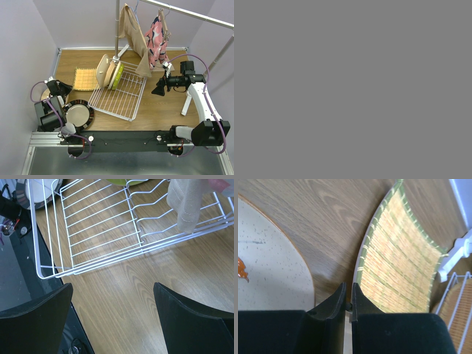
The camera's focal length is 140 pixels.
remaining fingertip advance to the rack near (91,233): 0.249 metres.
